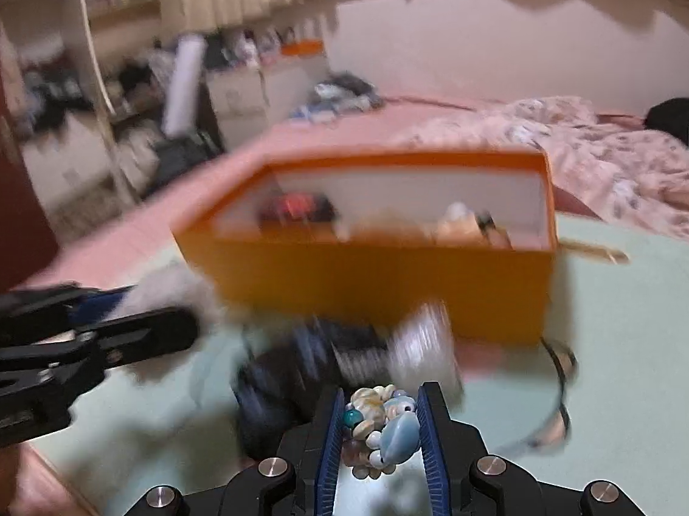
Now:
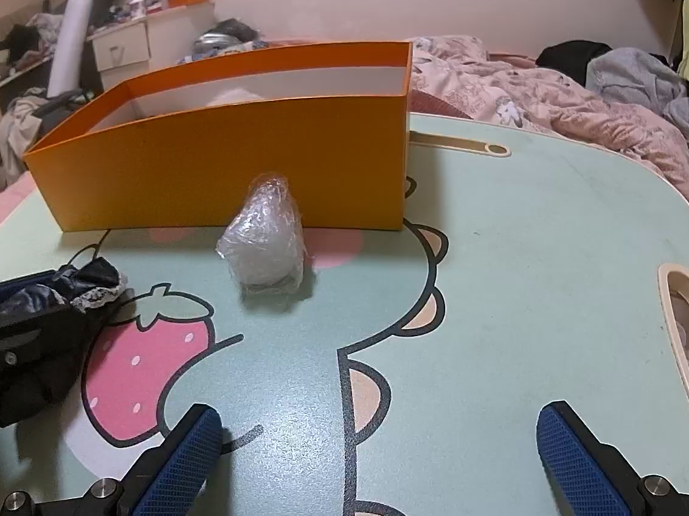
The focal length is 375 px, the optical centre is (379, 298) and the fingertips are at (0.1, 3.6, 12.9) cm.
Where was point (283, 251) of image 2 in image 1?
[443, 375]
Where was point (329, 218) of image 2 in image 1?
[476, 335]
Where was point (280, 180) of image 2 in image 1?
[440, 308]
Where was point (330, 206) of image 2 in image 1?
[479, 326]
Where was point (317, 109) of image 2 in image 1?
[474, 255]
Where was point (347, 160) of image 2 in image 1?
[500, 294]
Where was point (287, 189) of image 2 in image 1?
[446, 317]
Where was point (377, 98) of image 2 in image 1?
[530, 253]
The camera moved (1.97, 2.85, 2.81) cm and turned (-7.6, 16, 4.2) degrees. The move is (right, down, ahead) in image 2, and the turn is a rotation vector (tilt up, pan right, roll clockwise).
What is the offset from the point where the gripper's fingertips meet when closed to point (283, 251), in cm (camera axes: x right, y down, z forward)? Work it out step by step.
In image 1: (443, 375)
Lens distortion: small
Corrected for the turn = (443, 375) rotated by (7.6, -16, -4.2) degrees = (341, 323)
Parallax in y = 323 − 251 = 72 px
Pixels from centre = 323 − 298 = 25 px
Depth = (focal length × move down − pixels from centre × move ahead) ÷ parallax = (375 × 2.85 − 25 × 2.81) ÷ 72 = (1068.75 − 70.25) ÷ 72 = 998.5 ÷ 72 = 13.9 cm
Right of the camera ≈ -3.7 cm
Down from the camera ≈ -1.8 cm
From the fingertips = (right, down, depth) − fingertips = (-3.7, -1.8, 13.9) − (0.1, 3.6, 12.9) = (-3.8, -5.4, 1.0) cm
Between the fingers? no
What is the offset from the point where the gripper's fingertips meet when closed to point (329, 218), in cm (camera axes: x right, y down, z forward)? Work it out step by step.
In image 1: (476, 335)
Lens distortion: small
Corrected for the turn = (476, 335) rotated by (7.6, -16, -4.2) degrees = (370, 281)
Parallax in y = 281 − 218 = 63 px
Pixels from centre = 281 − 298 = -17 px
Depth = (focal length × move down − pixels from centre × move ahead) ÷ parallax = (375 × 2.85 − (-17) × 2.81) ÷ 63 = (1068.75 − (-47.77)) ÷ 63 = 1116.52 ÷ 63 = 17.7 cm
Right of the camera = (x − centre x) × depth ÷ focal length = (329 − 379) × 17.7 ÷ 375 = -2.4 cm
Down from the camera = (y − centre y) × depth ÷ focal length = (218 − 298) × 17.7 ÷ 375 = -3.8 cm
From the fingertips = (right, down, depth) − fingertips = (-2.4, -3.8, 17.7) − (0.1, 3.6, 12.9) = (-2.5, -7.4, 4.8) cm
Between the fingers? no
